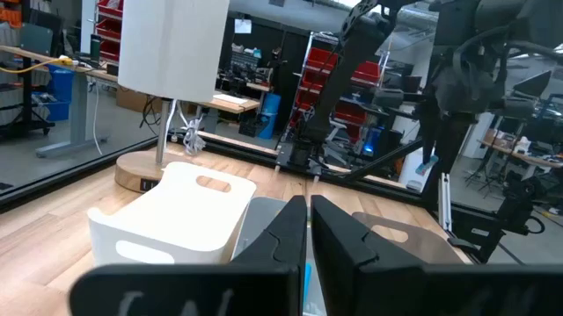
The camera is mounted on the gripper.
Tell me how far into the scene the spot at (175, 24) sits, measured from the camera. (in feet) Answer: 1.3
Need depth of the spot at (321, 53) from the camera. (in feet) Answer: 11.4
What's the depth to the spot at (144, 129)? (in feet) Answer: 10.3
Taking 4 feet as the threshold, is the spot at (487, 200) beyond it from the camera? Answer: yep
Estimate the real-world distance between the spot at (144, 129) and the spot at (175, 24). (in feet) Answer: 10.1
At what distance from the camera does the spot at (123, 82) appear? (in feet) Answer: 1.4
